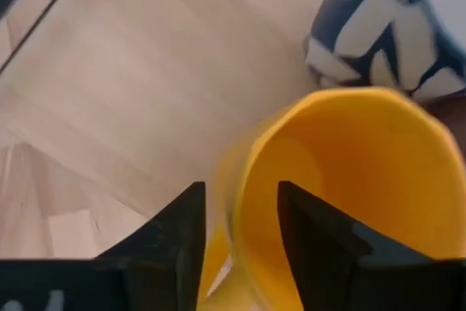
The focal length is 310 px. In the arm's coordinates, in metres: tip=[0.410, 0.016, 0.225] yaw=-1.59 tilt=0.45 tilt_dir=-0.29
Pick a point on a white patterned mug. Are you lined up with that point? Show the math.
White patterned mug: pixel (418, 31)
Where the gripper would land: (245, 192)
Error right in the image ≈ 0.058 m
Error up in the image ≈ 0.055 m
Image right, in the arm's axes = (cos(yaw), sin(yaw)) = (cos(-1.59), sin(-1.59)) = (-0.019, -1.000)
Image up, in the arm's axes = (-sin(yaw), cos(yaw)) = (1.000, -0.019)
Move = error right × image right + error up × image up = 0.058 × (-0.019, -1.000) + 0.055 × (1.000, -0.019) = (0.054, -0.059) m
New position = tip + move = (0.410, 0.016) + (0.054, -0.059) = (0.464, -0.043) m
Distance to move = √(0.054² + (-0.059)²) = 0.080 m
Lined up (within 0.02 m)? 0.080 ≥ 0.02, so no
